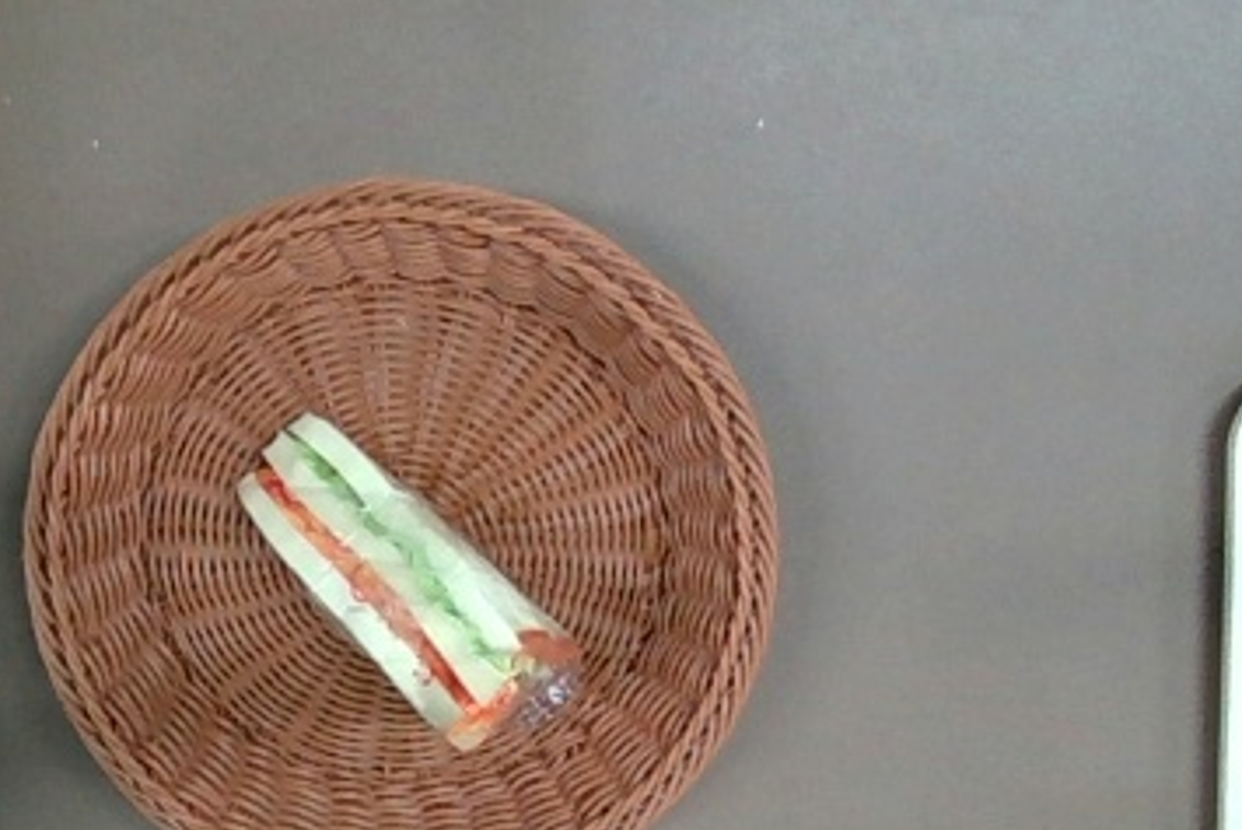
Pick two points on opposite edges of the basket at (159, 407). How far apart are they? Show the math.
Physical size ≈ 29.5 cm
Opposite edges: (48, 665), (761, 427)
Size in pixels = √((761 − 48)² + (665 − 427)²) = 752 px
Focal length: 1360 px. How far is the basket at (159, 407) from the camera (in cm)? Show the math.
Depth = focal length × physical size ÷ size in pixels = 1360 × 29.5 ÷ 752 = 53.4 cm
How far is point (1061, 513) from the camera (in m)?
0.584
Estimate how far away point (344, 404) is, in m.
0.555
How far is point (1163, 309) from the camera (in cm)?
56.5
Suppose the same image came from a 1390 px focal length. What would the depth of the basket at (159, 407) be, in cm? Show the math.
Depth = focal length × physical size ÷ size in pixels = 1390 × 29.5 ÷ 752 = 54.5 cm
